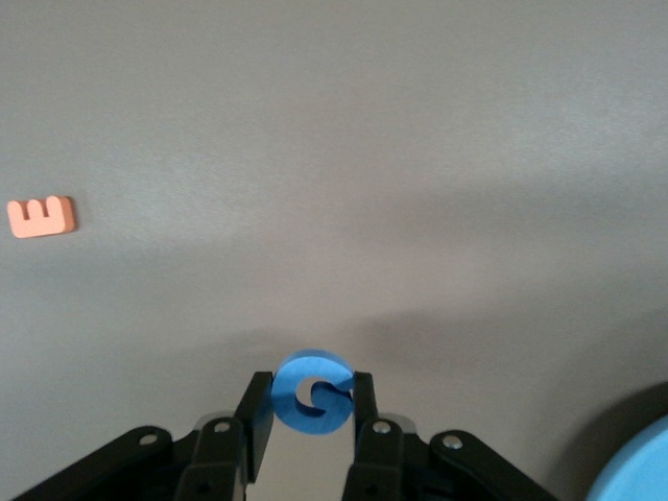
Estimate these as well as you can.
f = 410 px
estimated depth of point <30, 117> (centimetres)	22.0
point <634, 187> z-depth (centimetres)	20.4
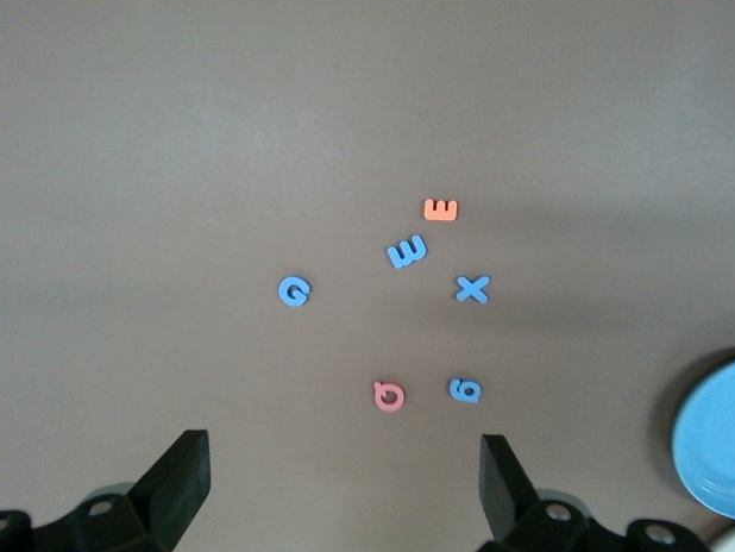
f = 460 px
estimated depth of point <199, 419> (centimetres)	54.1
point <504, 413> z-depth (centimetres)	51.5
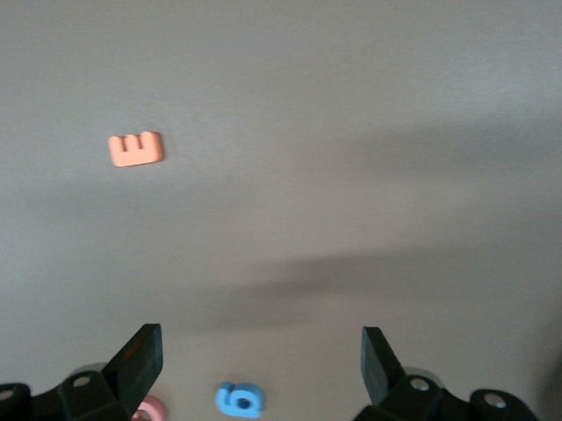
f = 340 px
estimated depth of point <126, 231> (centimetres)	24.5
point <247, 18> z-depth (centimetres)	20.7
